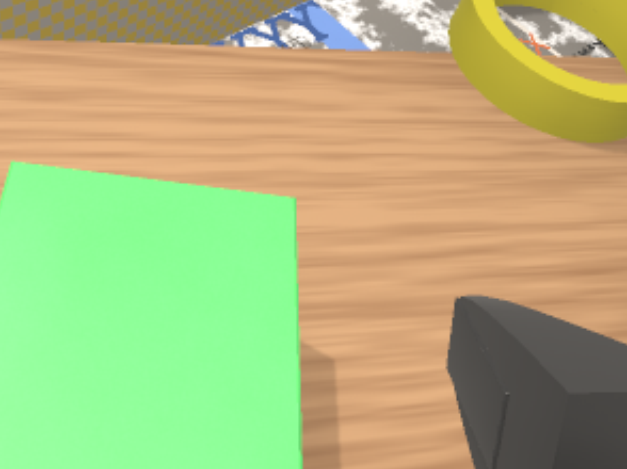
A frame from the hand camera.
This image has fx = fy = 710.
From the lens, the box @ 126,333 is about 13.9 cm away.
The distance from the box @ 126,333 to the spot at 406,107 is 17.8 cm.
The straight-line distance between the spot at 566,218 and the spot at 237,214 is 15.7 cm.
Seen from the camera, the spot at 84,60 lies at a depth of 25.5 cm.
